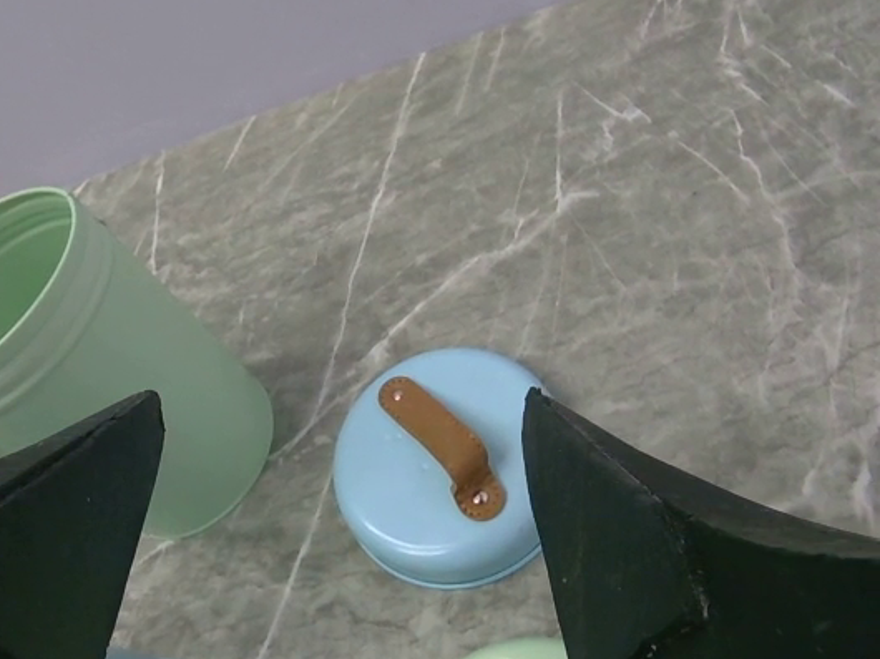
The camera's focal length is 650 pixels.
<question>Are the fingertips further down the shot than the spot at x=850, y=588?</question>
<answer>No.</answer>
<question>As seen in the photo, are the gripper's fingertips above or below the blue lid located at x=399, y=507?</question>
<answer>Above.</answer>
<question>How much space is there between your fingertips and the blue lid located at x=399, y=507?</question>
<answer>Around 141 millimeters.</answer>
